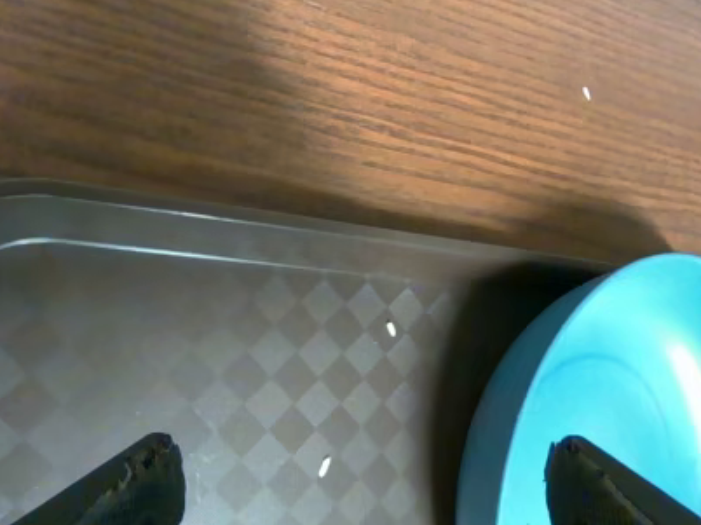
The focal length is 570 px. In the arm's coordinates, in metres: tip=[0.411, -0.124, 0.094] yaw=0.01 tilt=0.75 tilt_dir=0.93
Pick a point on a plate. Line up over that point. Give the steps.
Plate: pixel (647, 368)
Going straight down, the gripper lands at: (205, 402)
Offset right in the image ≈ 0.214 m
Offset up in the image ≈ 0.006 m
Image right, in the arm's axes = (cos(yaw), sin(yaw)) = (cos(0.01), sin(0.01)) = (1.000, 0.010)
Image up, in the arm's axes = (-sin(yaw), cos(yaw)) = (-0.010, 1.000)
Move = offset right * image right + offset up * image up = 0.214 * (1.000, 0.010) + 0.006 * (-0.010, 1.000) = (0.214, 0.008) m
Target = tip + move = (0.411, -0.124) + (0.214, 0.008) = (0.625, -0.116) m
Length of the move = sqrt(0.214^2 + 0.008^2) = 0.214 m
Lined up already (within 0.02 m)? 0.214 >= 0.02, so no
